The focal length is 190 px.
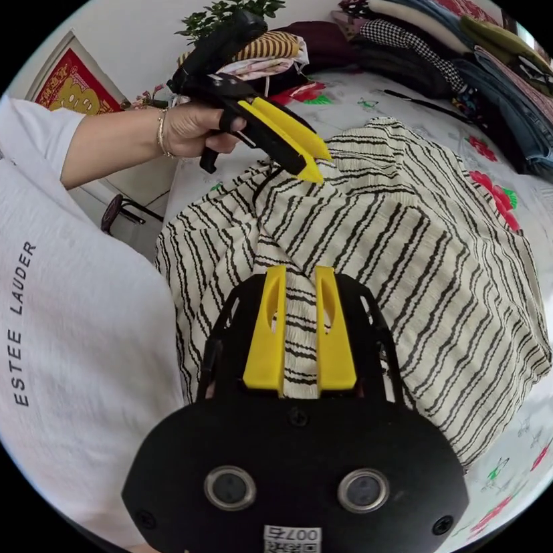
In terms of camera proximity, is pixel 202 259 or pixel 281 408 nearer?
pixel 281 408

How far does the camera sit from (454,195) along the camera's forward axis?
0.22m

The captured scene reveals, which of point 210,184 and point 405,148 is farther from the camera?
point 210,184

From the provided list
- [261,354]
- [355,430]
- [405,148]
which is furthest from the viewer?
[405,148]

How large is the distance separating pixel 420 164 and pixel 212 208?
1.376ft

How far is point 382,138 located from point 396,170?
0.10 meters

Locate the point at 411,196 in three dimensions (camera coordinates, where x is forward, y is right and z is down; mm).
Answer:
(232, 211, -126)

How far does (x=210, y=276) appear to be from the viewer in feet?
1.00

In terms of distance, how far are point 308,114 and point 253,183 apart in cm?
29.6

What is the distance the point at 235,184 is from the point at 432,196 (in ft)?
1.21

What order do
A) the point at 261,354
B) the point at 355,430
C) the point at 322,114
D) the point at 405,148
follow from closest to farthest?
the point at 355,430
the point at 261,354
the point at 405,148
the point at 322,114

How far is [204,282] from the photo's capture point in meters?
0.31

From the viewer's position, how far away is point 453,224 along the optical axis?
20.6cm

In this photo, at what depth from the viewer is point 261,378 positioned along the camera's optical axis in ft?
0.20

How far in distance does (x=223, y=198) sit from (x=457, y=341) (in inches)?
18.00

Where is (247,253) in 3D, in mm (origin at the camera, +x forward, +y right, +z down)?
(296, -46, -37)

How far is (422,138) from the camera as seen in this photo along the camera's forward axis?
27.8cm

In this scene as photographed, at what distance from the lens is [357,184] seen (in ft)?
0.90

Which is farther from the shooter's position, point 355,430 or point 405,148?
point 405,148

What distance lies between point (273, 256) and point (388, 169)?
0.836ft

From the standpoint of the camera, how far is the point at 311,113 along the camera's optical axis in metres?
0.39

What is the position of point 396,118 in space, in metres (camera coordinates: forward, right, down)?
(0.316, 0.303, -0.414)

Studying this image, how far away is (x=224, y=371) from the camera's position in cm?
6.5
